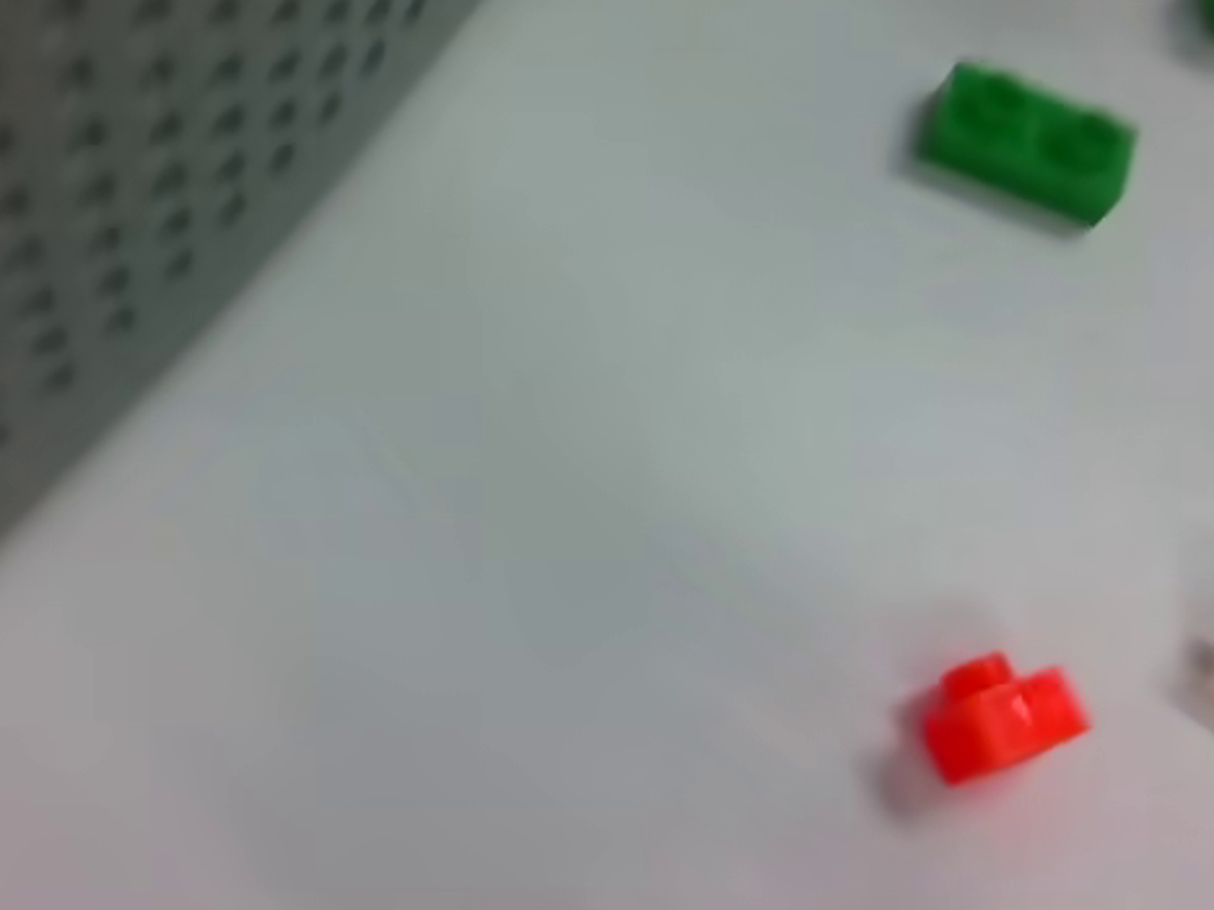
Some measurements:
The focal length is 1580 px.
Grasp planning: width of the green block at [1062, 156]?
Approx. 1.7 cm

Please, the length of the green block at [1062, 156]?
Approx. 3.2 cm

